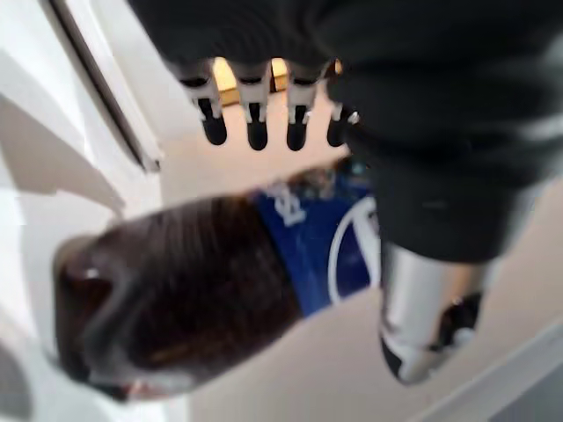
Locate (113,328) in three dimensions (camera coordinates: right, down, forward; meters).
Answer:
(-0.051, 0.031, 0.083)

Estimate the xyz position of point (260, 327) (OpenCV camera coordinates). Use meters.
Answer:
(-0.008, 0.034, 0.092)

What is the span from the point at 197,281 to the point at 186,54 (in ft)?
0.237

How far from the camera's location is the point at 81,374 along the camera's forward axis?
8.3 centimetres

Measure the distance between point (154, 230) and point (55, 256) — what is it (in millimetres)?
40

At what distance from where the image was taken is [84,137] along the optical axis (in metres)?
0.172

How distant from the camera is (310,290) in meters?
0.095

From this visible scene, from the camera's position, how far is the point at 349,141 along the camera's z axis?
66 mm

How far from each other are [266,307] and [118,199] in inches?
6.15

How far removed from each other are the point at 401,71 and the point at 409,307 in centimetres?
5.6

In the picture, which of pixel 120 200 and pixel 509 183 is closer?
pixel 509 183

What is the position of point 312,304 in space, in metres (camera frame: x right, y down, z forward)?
(0.009, 0.028, 0.097)

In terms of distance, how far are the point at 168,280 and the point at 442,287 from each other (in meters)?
0.078

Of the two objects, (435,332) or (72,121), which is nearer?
(435,332)

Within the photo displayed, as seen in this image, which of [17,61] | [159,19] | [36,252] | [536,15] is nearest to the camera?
[536,15]

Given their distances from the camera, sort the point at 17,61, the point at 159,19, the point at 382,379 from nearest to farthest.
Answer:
the point at 159,19 → the point at 17,61 → the point at 382,379

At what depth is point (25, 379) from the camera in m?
0.072

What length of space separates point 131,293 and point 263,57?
83mm

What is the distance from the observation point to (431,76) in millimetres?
47

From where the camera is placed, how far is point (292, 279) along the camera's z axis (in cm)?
9.4

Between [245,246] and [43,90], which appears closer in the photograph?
[245,246]

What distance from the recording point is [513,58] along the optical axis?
0.142 ft

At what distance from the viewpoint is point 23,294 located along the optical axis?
0.080m
